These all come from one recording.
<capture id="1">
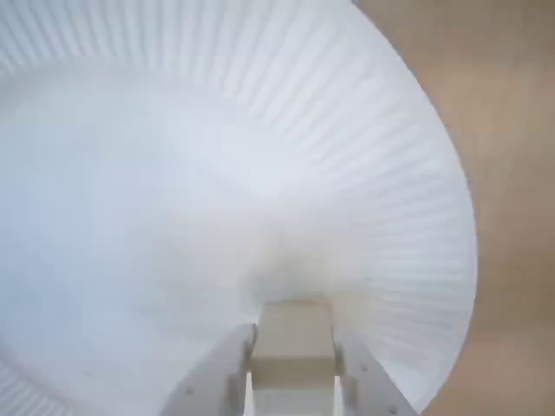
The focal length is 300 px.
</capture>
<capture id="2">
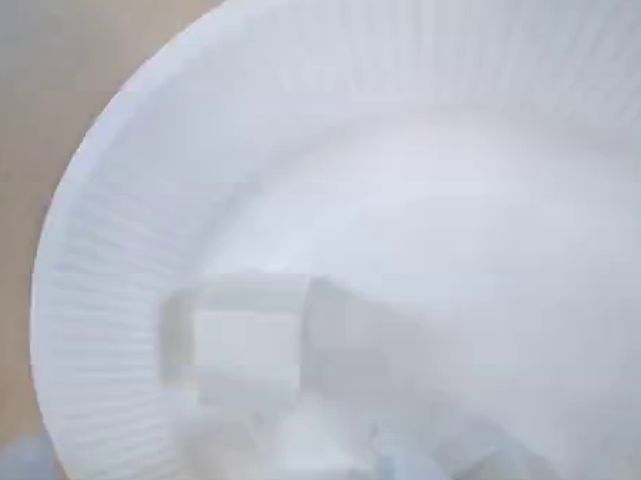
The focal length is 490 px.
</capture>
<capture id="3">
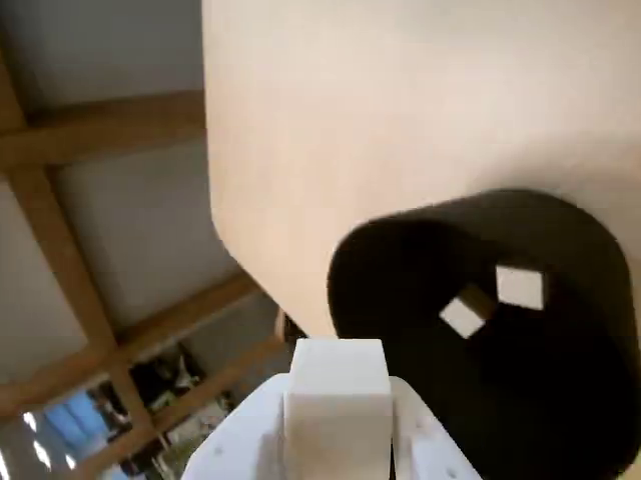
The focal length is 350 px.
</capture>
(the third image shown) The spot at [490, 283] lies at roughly 22.7 cm from the camera.
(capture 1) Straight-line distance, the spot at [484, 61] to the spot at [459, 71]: 0.8 cm.
